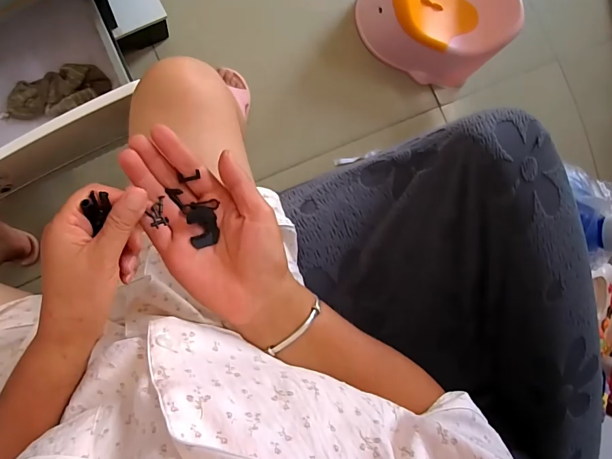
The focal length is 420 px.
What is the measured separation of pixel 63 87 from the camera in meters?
0.59

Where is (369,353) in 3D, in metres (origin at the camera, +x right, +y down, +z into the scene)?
(0.057, 0.103, 0.344)

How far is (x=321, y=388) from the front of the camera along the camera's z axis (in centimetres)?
25.9

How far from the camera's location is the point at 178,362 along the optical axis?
0.26 metres

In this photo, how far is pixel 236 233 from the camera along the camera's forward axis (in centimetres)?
31.8

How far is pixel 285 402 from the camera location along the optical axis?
24.0 centimetres

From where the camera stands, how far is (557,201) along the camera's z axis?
42.9 cm

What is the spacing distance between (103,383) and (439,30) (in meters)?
0.96

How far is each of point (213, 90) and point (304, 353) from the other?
27.1cm

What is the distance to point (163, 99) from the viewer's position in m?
0.39

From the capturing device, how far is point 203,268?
311mm

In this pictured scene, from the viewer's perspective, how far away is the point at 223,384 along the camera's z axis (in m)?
0.25

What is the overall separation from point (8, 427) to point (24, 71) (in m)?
0.67

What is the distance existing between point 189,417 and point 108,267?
11.8 cm

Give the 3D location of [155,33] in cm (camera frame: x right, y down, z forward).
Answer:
(-30.3, -42.9, 79.4)

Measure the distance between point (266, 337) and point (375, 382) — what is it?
101 millimetres

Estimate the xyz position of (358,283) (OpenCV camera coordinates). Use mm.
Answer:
(68, 68, 536)
